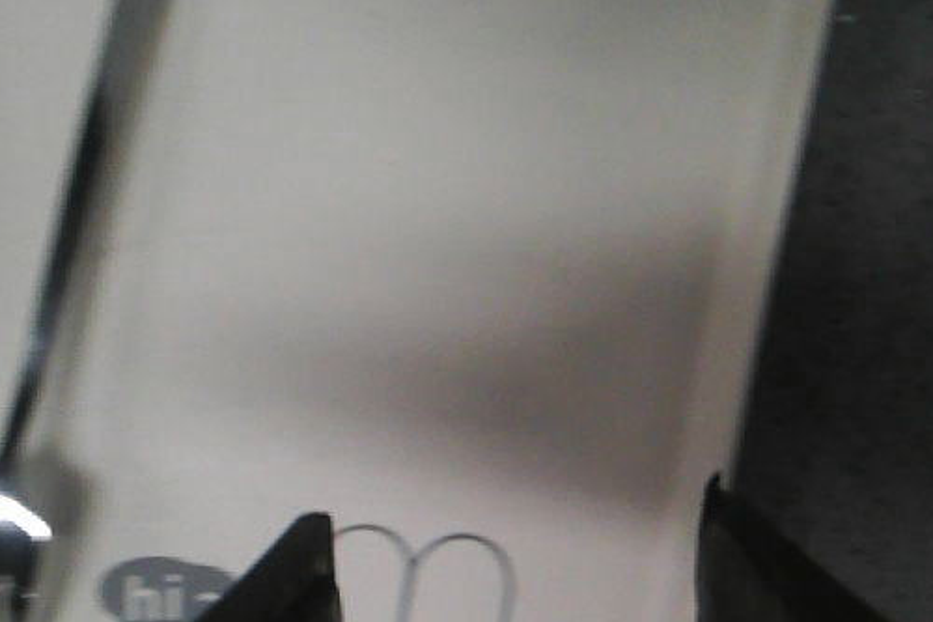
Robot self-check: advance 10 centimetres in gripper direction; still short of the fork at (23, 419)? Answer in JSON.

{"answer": false}

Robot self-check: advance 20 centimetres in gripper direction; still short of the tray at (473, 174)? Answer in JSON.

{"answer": false}

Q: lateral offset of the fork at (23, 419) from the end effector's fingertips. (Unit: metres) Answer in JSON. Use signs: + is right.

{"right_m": -0.10}

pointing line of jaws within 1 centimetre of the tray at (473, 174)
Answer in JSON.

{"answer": false}

